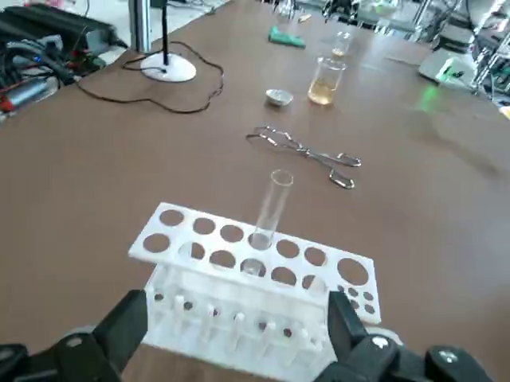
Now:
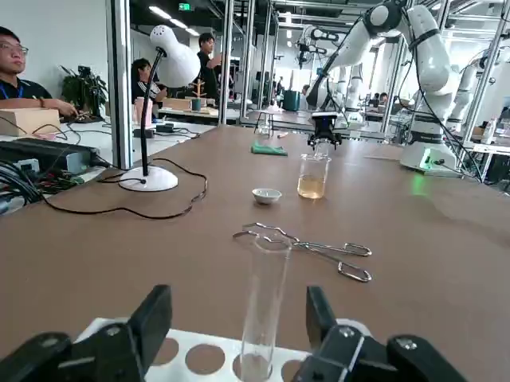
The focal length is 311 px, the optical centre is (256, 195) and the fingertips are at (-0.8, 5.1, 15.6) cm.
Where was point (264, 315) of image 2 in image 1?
[272, 213]
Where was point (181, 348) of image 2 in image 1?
[216, 226]
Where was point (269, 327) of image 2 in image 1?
[274, 222]
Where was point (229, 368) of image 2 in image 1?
[245, 239]
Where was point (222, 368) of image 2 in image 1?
[242, 240]
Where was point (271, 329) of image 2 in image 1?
[274, 223]
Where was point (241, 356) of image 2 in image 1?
[253, 234]
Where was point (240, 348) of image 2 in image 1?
[254, 230]
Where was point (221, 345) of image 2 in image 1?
[241, 227]
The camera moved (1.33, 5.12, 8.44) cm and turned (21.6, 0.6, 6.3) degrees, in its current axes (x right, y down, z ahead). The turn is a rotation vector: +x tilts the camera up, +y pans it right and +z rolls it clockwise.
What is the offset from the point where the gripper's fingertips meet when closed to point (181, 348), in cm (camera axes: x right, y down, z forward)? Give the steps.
Match in image 1: (216, 226)
Lens distortion: small
Without the rotation = (216, 226) rotated by (-21.6, -0.6, -6.3) degrees = (219, 361)
Shift in x = 219 - 181 = 38 px
Pixels from centre = 219 - 256 = -37 px
Depth = (focal length * move right - pixels from centre * move ahead) / shift = (311 * 1.33 - (-37) * 8.44) / 38 = (413.63 - (-312.28)) / 38 = 725.91 / 38 = 19.1 cm
Right of the camera ~ -4.7 cm
Down from the camera ~ 9.6 cm
Offset = (right, down, depth) - fingertips = (-4.7, 9.6, 19.1) - (-0.8, 5.1, 15.6) = (-3.9, 4.5, 3.5) cm
Between the fingers? no
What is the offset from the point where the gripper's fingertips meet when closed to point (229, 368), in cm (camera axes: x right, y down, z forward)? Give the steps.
Match in image 1: (245, 239)
Lens distortion: small
Without the rotation = (245, 239) rotated by (-21.6, -0.6, -6.3) degrees = (253, 373)
Shift in x = 253 - 229 = 24 px
Pixels from centre = 253 - 256 = -3 px
Depth = (focal length * move right - pixels from centre * move ahead) / shift = (311 * 1.33 - (-3) * 8.44) / 24 = (413.63 - (-25.32)) / 24 = 438.95 / 24 = 18.3 cm
Right of the camera = (x - centre x) * depth / focal length = (229 - 256) * 18.3 / 311 = -1.6 cm
Down from the camera = (y - centre y) * depth / focal length = (368 - 195) * 18.3 / 311 = 10.2 cm
Offset = (right, down, depth) - fingertips = (-1.6, 10.2, 18.3) - (-0.8, 5.1, 15.6) = (-0.8, 5.1, 2.7) cm
Between the fingers? no
